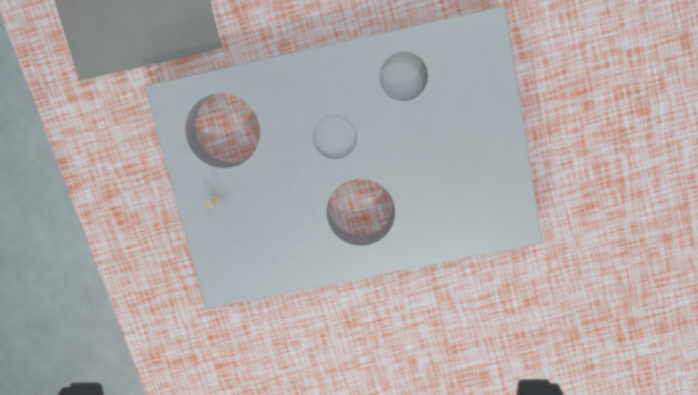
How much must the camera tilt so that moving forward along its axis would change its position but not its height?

78 deg

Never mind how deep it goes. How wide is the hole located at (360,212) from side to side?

42 mm

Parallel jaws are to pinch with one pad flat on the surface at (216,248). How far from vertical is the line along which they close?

0 deg

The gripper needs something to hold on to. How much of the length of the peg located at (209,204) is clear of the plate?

14 mm

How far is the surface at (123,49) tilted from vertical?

90 deg

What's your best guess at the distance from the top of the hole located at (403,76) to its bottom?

12 mm

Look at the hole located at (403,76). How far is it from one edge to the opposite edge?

28 mm

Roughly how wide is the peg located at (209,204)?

5 mm

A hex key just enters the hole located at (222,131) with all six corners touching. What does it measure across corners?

45 mm

